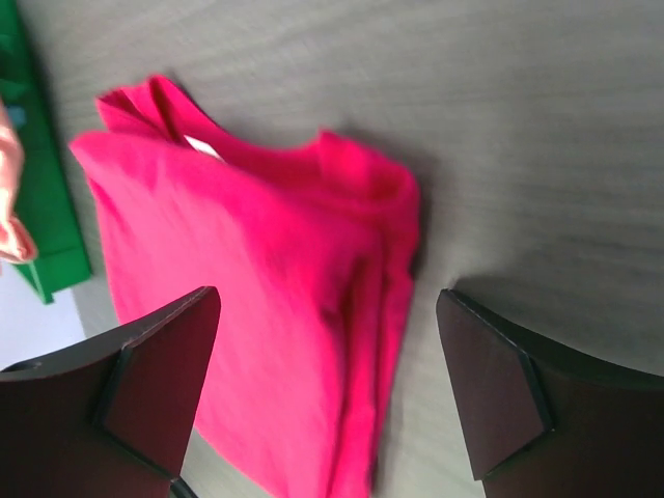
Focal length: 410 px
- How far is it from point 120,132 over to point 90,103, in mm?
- Roughly 144 millimetres
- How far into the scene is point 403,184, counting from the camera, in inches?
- Roughly 5.6 inches
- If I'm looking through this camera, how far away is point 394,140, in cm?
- Roughly 14.6 centimetres
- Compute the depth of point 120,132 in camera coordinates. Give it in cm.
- Roughly 25.0 centimetres
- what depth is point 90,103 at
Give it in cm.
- Roughly 35.5 centimetres
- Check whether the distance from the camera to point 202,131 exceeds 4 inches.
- Yes
